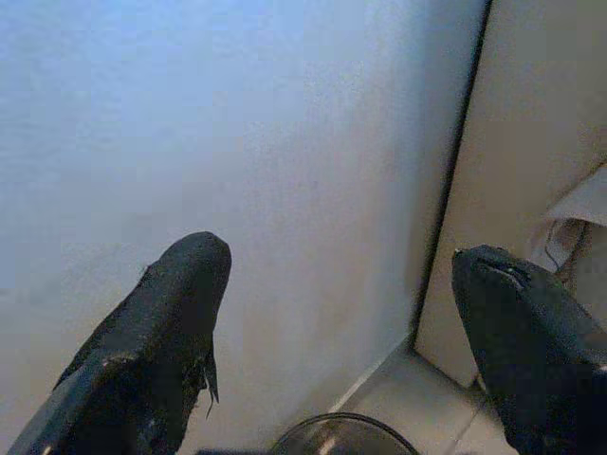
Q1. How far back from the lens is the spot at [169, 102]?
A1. Estimated at 185 mm.

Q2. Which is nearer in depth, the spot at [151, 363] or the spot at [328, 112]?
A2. The nearer one is the spot at [151, 363].

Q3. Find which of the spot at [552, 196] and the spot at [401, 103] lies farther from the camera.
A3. My answer is the spot at [552, 196].

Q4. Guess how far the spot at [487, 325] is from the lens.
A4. Approximately 85 mm.

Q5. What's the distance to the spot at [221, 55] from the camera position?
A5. 193 mm or so.

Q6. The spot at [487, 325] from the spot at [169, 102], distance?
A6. The distance is about 166 mm.

